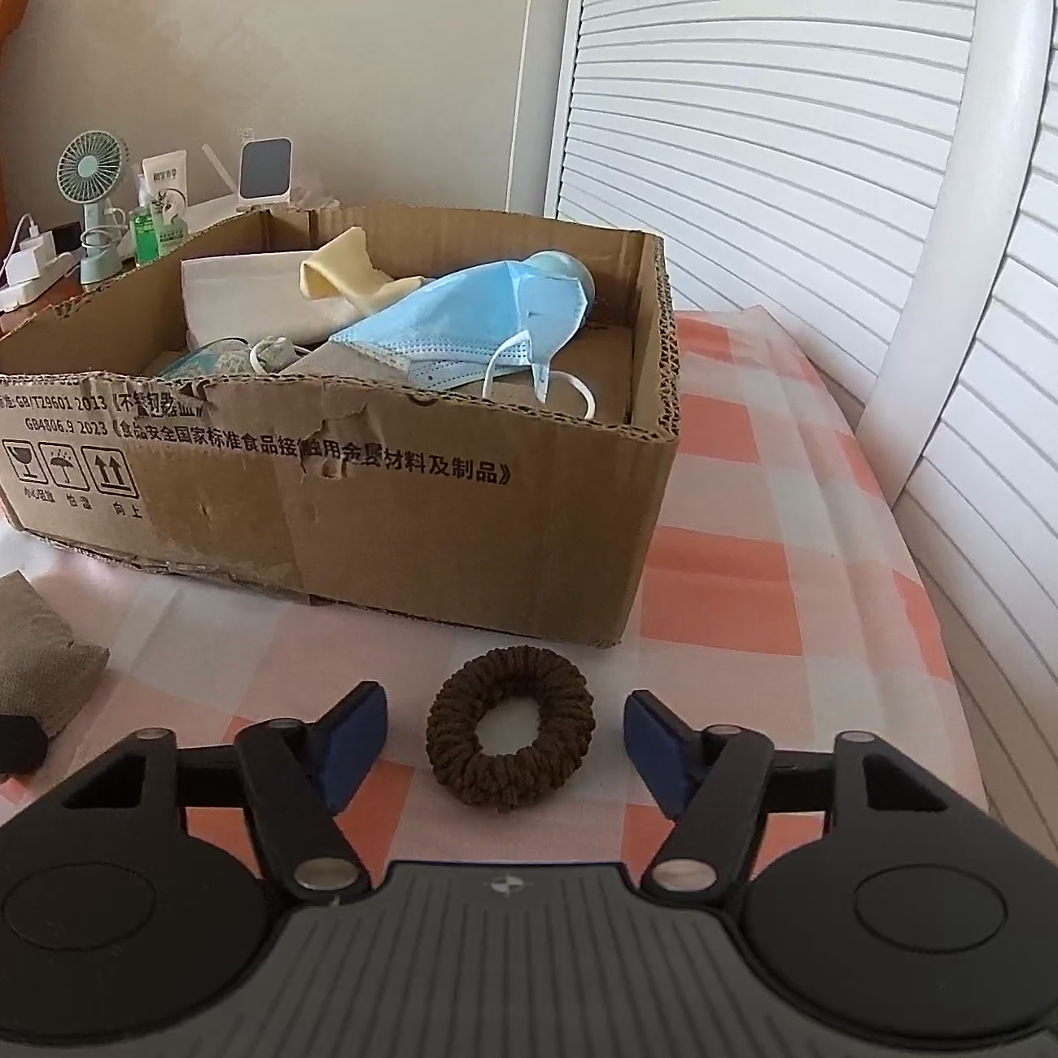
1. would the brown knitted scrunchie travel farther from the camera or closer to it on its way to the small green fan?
Farther
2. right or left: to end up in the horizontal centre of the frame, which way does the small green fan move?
Right
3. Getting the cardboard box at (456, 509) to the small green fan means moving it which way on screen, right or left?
Left
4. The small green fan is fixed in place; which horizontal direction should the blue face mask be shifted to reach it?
Left
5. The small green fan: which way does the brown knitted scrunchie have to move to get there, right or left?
Left
